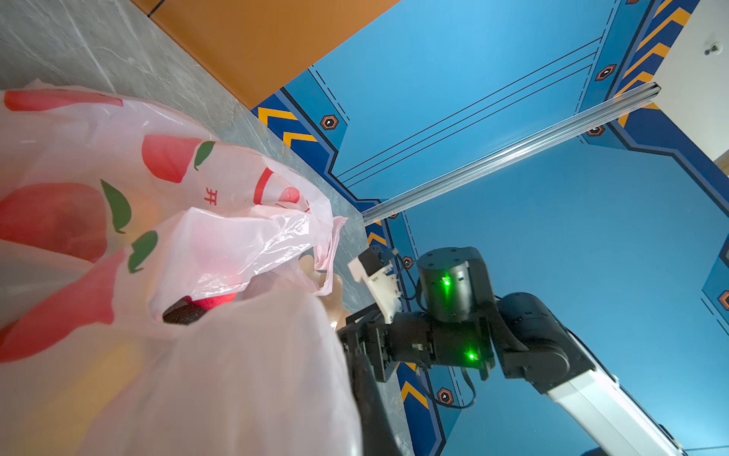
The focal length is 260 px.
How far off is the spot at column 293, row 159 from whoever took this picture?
63.6 cm
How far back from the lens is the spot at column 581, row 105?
76.2 cm
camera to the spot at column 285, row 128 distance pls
62.6 cm
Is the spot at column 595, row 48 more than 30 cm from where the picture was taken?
yes
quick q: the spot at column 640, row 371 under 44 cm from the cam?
no
